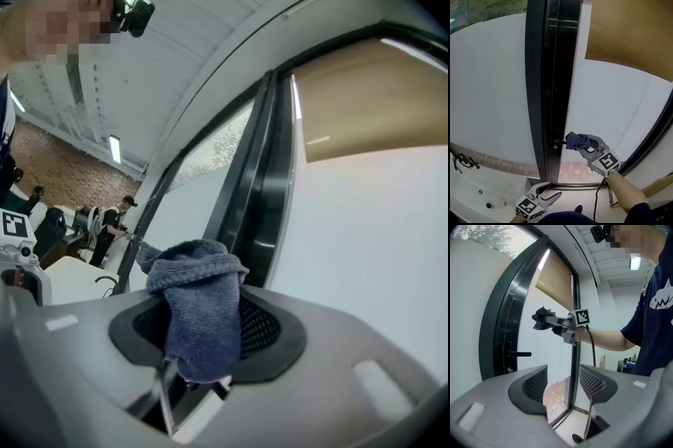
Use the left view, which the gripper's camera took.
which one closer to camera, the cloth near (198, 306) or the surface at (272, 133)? the cloth near (198, 306)
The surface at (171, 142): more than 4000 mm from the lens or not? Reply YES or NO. NO
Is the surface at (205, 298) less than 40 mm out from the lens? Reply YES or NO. NO
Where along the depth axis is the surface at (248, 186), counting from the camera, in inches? 13 in
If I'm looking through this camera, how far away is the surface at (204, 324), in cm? 8 cm
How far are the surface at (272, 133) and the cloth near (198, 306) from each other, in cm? 51 cm
